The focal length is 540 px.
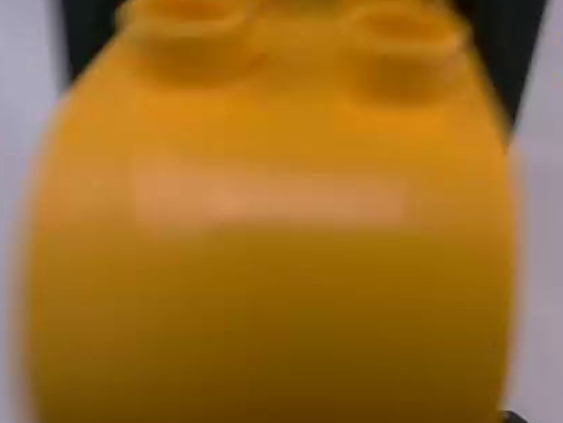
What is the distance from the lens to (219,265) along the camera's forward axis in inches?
1.52

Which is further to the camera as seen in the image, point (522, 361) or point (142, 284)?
point (522, 361)

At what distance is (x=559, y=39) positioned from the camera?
0.223 m

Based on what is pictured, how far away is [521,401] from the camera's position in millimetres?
111

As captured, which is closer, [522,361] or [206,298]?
[206,298]

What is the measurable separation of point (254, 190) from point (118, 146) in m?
0.011

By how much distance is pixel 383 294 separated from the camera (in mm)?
38

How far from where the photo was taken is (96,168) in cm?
4.1

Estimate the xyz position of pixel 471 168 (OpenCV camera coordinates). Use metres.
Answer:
(0.015, -0.003, 0.041)

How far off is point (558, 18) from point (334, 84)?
23.4 centimetres

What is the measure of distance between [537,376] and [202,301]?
104 mm

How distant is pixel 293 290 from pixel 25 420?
0.096 meters

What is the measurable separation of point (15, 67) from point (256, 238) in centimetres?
19.3

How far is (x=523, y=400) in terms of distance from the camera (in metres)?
0.111

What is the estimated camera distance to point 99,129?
0.138ft

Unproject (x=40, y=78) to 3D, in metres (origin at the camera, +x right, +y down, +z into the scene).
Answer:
(-0.084, -0.046, 0.196)

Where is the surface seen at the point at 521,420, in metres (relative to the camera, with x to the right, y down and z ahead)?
(0.039, 0.034, 0.082)

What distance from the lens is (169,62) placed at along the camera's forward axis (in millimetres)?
45

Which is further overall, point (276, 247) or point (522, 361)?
point (522, 361)

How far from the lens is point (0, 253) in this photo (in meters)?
0.140
